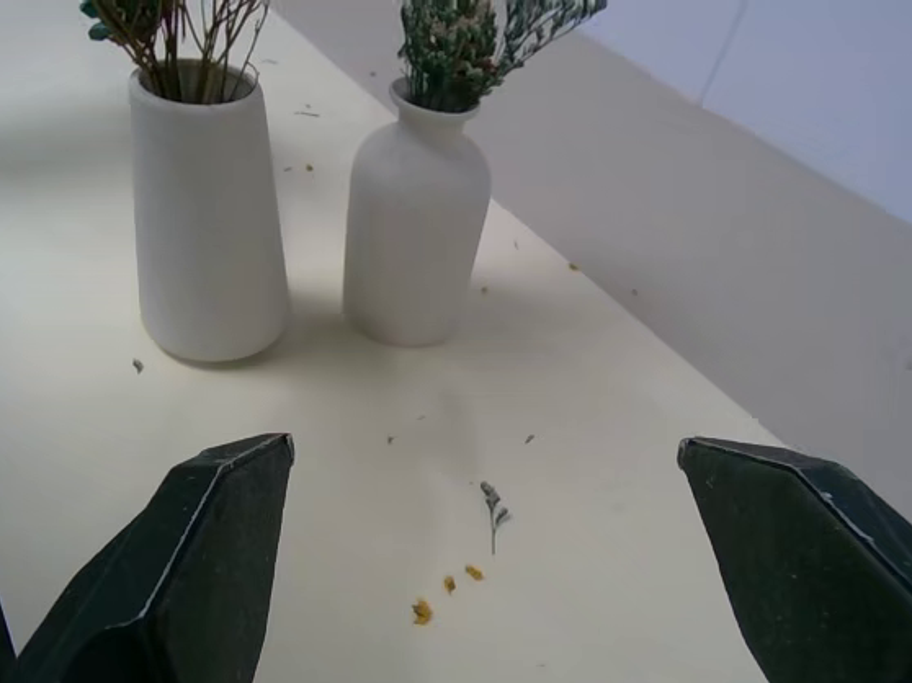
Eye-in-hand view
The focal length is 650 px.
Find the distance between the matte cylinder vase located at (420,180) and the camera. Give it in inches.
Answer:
Looks like 12.4 in.
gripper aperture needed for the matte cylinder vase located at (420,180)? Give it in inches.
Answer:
Roughly 2.9 in.
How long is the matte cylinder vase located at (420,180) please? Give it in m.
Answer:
It measures roughly 0.130 m.
